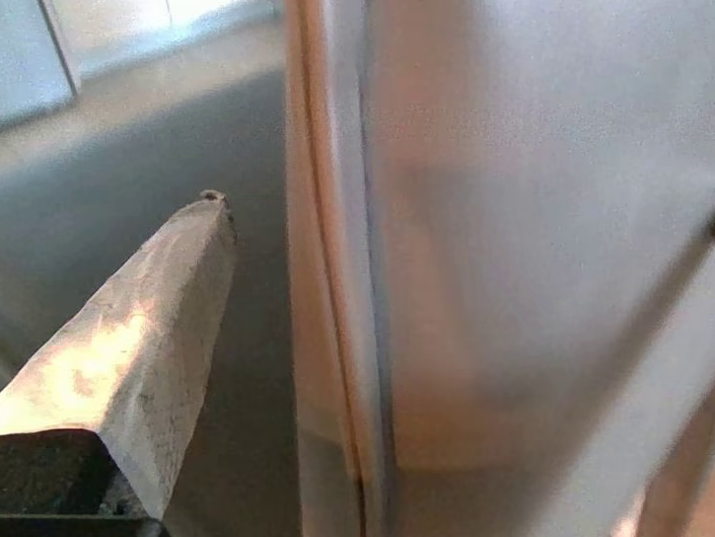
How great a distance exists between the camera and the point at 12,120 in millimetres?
1665

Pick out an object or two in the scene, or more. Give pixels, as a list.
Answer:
- backrest [541,135]

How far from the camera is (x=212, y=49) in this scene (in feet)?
6.698

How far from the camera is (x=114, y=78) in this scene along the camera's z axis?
1.868m

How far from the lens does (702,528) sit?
0.802m

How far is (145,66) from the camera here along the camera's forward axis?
1918 millimetres
